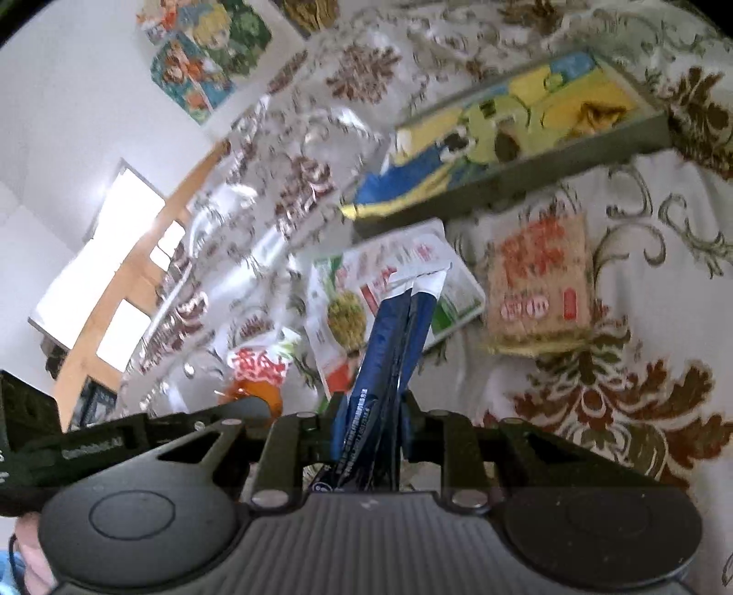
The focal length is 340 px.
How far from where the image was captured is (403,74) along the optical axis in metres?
0.503

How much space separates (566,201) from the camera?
0.766 feet

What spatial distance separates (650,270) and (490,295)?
118 mm

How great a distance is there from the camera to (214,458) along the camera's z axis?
0.229 feet

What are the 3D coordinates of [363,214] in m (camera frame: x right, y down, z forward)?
(-0.010, -0.124, 0.393)

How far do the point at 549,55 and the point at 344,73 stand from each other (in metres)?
0.405

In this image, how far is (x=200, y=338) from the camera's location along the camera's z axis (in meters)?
0.457

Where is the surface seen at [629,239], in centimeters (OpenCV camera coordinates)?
(18.2, -5.6, 18.4)

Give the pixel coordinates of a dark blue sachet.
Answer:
(390,362)

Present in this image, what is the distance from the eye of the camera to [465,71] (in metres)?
0.432

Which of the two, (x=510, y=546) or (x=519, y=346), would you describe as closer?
(x=510, y=546)

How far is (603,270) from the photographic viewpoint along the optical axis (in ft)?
0.624

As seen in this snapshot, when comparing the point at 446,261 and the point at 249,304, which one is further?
the point at 249,304

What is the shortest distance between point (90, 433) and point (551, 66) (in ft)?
1.963

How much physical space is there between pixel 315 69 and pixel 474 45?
37.7 cm

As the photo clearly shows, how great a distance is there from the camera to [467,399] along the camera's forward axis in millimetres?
222

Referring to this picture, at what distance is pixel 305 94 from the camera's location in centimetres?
62.0

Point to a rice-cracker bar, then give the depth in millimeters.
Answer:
(541, 284), 202 millimeters
